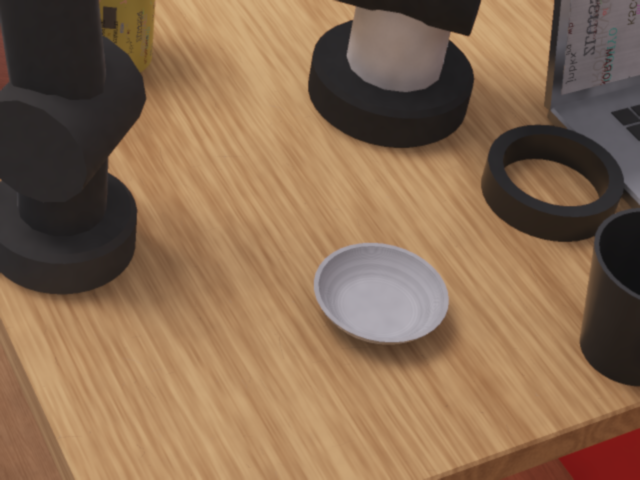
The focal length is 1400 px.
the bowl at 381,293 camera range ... 90.1 cm
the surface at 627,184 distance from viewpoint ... 100.1 cm
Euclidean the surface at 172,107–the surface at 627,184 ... 33.2 cm
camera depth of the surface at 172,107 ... 101.3 cm
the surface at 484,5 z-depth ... 116.3 cm
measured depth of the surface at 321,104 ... 101.8 cm
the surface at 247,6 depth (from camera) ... 111.6 cm
